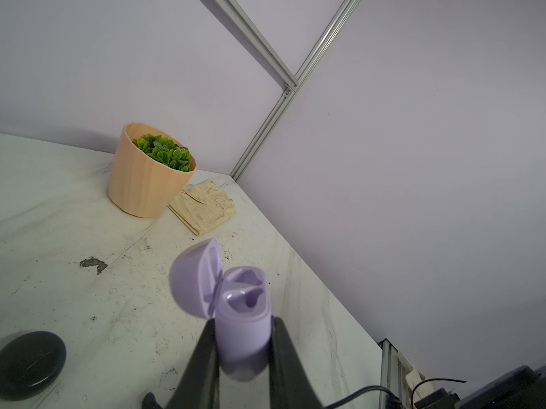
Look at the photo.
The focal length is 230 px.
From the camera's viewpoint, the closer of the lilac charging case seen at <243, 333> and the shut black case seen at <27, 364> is the lilac charging case.
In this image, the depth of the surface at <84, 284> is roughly 26.2 cm.
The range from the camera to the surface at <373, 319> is 75.3 cm.
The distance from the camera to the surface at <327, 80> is 79.8 cm.
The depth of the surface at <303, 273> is 69.2 cm.
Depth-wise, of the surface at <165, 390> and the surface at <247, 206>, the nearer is the surface at <165, 390>.
